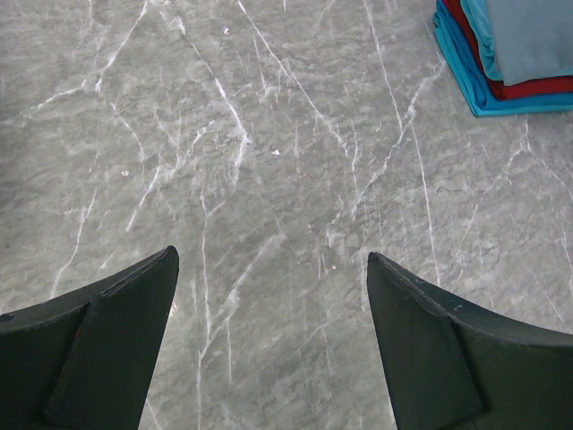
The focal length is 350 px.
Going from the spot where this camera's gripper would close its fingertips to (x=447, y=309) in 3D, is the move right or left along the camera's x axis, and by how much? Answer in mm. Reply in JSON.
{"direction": "right", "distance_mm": 46}

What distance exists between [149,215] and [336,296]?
0.224 metres

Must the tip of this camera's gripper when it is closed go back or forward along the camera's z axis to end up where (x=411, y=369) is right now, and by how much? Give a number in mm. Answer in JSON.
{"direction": "back", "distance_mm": 51}

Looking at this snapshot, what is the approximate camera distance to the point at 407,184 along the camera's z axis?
476 millimetres

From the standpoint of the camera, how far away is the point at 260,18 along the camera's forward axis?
51.2cm

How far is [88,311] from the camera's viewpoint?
86 millimetres

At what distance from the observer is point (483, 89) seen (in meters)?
0.545

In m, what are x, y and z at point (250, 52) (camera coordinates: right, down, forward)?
(-0.049, -0.230, 0.486)

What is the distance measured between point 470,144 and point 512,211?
4.61 inches

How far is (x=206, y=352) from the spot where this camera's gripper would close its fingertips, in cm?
23.6

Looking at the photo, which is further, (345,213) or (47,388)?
(345,213)

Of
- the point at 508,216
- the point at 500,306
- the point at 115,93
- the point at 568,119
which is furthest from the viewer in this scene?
the point at 568,119

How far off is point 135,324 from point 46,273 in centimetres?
28.6

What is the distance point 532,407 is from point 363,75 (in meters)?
0.535

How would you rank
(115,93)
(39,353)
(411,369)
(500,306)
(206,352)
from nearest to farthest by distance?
(39,353) → (411,369) → (206,352) → (115,93) → (500,306)

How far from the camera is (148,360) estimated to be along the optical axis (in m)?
0.120

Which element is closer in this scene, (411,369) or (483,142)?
(411,369)

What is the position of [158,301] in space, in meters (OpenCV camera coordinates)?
(-0.047, 0.031, 0.129)

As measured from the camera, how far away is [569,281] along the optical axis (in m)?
0.491

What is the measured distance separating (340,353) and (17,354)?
13.89 inches

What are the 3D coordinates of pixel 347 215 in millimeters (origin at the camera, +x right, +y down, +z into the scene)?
(78, -2, 436)

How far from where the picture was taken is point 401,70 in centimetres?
55.1

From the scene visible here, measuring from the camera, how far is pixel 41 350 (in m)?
0.068

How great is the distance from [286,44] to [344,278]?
0.344 metres

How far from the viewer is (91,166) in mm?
376

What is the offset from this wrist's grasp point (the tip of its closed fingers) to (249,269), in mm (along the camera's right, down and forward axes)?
(-33, 39, 233)

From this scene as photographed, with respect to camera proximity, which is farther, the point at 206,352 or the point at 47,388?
the point at 206,352
